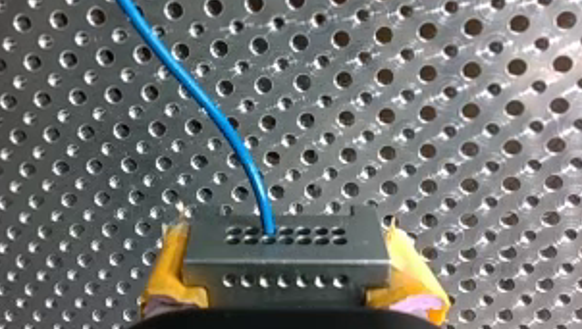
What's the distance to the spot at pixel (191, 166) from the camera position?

313 millimeters.

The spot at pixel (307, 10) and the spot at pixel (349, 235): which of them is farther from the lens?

I'd go with the spot at pixel (307, 10).

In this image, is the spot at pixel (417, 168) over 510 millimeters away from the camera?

no

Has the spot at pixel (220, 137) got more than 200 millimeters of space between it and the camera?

yes

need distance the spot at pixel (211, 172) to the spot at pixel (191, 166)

~11 millimeters

